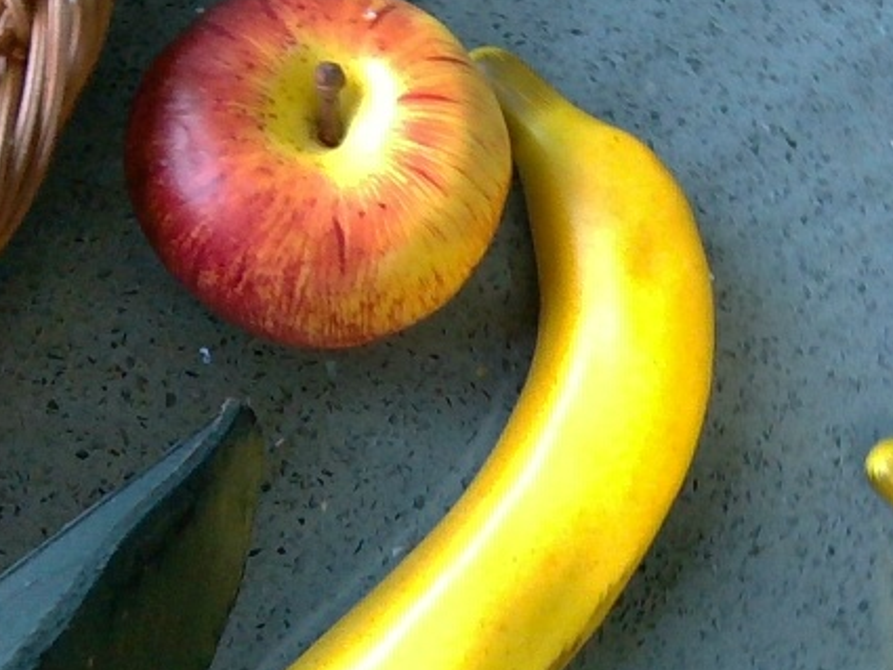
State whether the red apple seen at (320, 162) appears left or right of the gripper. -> Left.
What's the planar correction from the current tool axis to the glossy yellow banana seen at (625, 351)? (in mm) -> Right by 14mm / down by 35mm.
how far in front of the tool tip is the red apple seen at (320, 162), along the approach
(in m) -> Around 0.058m.
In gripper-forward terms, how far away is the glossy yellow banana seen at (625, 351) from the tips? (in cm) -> Around 6.3cm.
